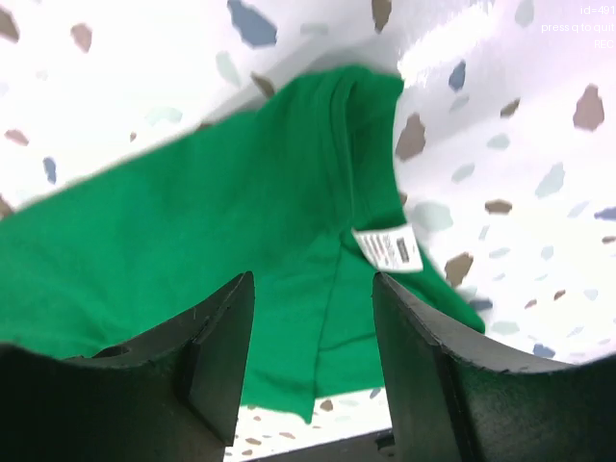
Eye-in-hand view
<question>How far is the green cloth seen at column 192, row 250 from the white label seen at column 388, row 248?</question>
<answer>11.0 centimetres</answer>
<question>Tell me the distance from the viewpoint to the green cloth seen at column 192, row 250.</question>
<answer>21.6 centimetres</answer>
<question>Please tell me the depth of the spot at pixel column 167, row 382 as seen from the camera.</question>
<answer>6.4 centimetres</answer>
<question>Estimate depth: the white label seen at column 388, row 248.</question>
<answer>20.5 centimetres</answer>
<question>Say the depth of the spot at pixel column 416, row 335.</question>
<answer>8.6 centimetres</answer>
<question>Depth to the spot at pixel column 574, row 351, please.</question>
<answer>26.3 centimetres</answer>
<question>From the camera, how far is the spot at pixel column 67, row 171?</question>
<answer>19.2 centimetres</answer>
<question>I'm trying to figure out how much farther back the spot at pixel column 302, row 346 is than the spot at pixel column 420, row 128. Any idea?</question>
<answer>10.0 centimetres</answer>
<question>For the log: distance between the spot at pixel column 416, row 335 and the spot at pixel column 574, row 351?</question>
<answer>24.5 centimetres</answer>
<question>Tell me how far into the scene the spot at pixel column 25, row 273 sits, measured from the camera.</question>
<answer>22.9 centimetres</answer>
